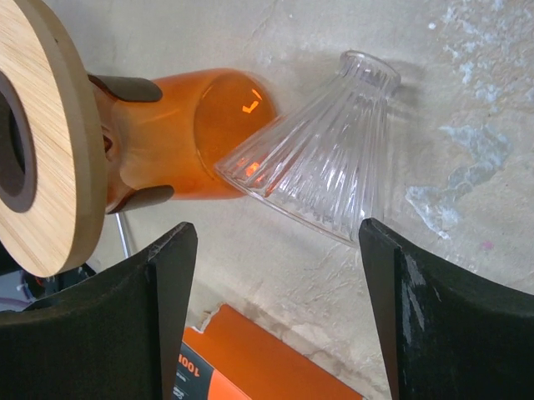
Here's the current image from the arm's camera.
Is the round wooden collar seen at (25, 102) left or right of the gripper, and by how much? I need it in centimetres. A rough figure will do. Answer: 9 cm to the left or so.
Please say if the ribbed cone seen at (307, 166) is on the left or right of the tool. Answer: Pretty sure it's right.
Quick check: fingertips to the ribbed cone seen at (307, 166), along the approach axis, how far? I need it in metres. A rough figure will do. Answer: Still 0.09 m.
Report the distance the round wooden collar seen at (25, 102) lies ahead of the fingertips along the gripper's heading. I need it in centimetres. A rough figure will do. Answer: Close to 4 cm.
